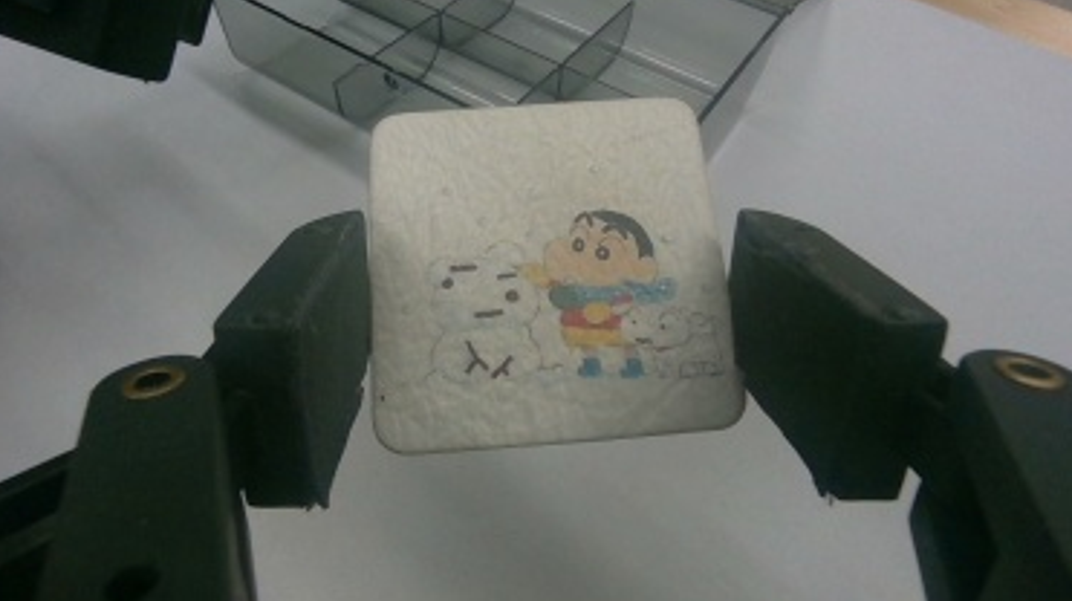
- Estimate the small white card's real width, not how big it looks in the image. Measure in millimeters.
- Looks like 50 millimetres.
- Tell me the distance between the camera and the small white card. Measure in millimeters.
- It's 89 millimetres away.
